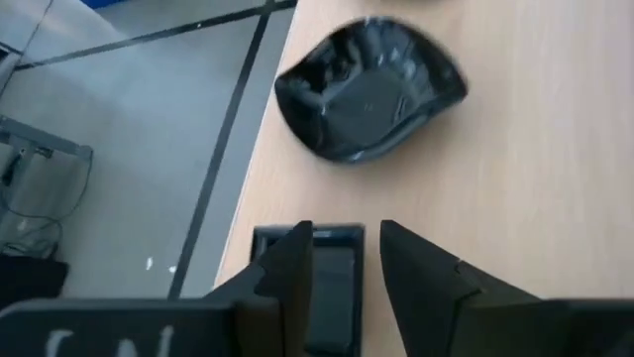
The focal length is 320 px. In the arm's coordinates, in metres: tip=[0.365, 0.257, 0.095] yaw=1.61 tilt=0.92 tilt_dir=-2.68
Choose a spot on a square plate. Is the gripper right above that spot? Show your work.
Square plate: at (332, 288)
Going straight down, the gripper lands at: (395, 267)
Error right in the image ≈ -0.029 m
Error up in the image ≈ -0.009 m
Image right, in the arm's axes = (cos(yaw), sin(yaw)) = (cos(1.61), sin(1.61)) = (-0.039, 0.999)
Image up, in the arm's axes = (-sin(yaw), cos(yaw)) = (-0.999, -0.039)
Move = error right · image right + error up · image up = -0.029 · (-0.039, 0.999) + (-0.009) · (-0.999, -0.039) = (0.010, -0.029) m
Target = tip + move = (0.365, 0.257) + (0.010, -0.029) = (0.375, 0.228) m
Length of the move = √(0.010² + (-0.029)²) = 0.031 m
Lined up (within 0.02 m)? 0.031 ≥ 0.02, so no
